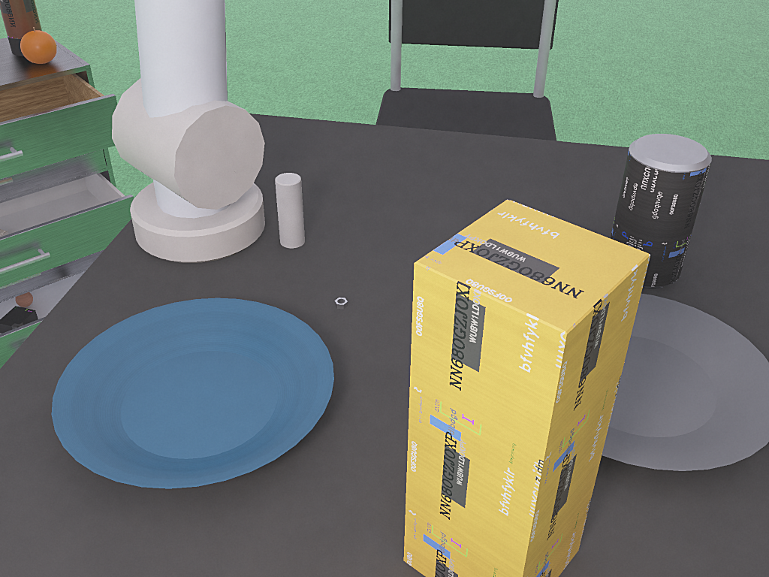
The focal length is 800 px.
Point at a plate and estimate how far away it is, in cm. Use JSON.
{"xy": [192, 393], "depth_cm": 59.1}
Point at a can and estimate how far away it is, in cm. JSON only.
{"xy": [661, 202], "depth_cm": 65.4}
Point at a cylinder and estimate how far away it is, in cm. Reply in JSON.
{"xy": [290, 209], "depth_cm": 73.1}
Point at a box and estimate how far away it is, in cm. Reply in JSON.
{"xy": [513, 391], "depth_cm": 34.8}
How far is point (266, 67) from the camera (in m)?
3.53
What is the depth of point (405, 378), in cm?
61.2
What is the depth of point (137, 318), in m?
0.63
